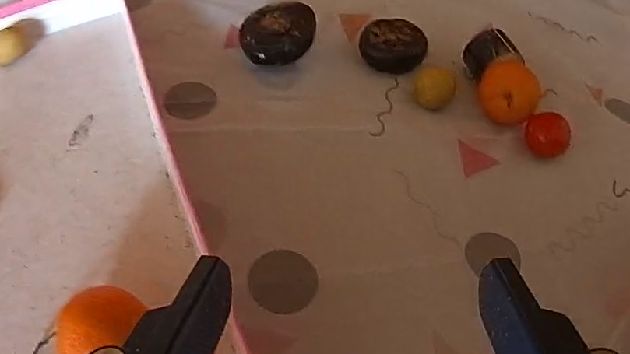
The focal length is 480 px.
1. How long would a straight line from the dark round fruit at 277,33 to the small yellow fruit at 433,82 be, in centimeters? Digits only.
9.8
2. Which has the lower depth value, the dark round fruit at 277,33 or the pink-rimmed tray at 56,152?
pink-rimmed tray
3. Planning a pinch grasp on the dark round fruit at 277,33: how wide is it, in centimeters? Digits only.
4.6
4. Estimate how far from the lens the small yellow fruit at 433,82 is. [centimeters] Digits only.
28.3
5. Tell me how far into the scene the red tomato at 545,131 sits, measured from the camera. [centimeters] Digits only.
27.0
